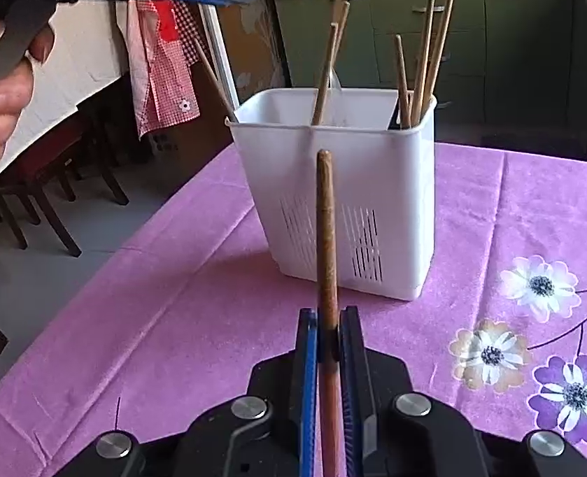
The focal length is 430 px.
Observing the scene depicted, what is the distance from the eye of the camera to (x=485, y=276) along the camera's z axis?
34.5cm

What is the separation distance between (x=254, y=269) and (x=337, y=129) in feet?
0.638

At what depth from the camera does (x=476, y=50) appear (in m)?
1.563

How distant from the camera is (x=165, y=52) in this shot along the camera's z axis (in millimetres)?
1204

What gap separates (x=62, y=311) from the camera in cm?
42.2

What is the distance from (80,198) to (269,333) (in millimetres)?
2211

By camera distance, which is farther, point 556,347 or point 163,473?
point 556,347

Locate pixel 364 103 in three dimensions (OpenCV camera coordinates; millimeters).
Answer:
(52, -99, 303)

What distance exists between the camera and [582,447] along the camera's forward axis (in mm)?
211

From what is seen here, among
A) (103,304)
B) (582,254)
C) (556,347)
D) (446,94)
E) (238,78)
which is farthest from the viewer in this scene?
(446,94)

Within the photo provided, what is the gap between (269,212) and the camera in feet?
1.137

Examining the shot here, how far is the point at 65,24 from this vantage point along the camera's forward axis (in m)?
0.991

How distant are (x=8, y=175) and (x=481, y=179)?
183.6cm

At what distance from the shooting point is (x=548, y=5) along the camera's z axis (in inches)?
52.44

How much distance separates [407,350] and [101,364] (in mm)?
268

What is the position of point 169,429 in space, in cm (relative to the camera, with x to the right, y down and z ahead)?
(-9.5, 14.5, 29.6)

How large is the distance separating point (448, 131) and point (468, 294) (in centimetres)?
172.4

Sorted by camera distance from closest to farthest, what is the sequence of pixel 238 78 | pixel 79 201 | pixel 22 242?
1. pixel 238 78
2. pixel 22 242
3. pixel 79 201

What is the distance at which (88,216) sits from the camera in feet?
6.654

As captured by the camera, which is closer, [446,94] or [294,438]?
[294,438]

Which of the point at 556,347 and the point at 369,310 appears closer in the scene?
the point at 556,347

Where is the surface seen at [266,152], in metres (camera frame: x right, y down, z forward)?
(-0.020, -0.061, 0.302)

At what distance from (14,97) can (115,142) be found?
7.910ft
